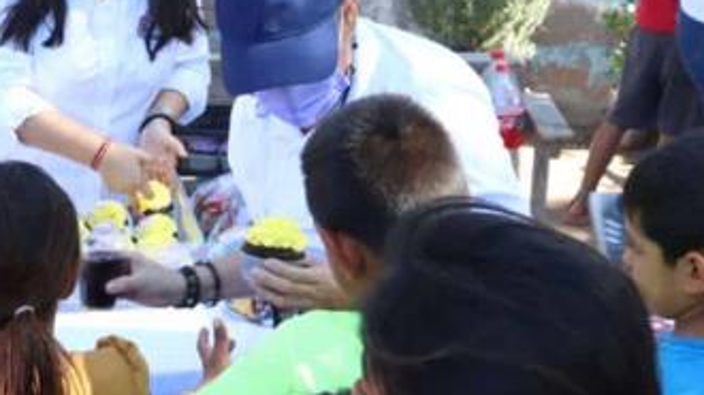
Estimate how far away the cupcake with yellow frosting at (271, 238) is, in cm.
276.8
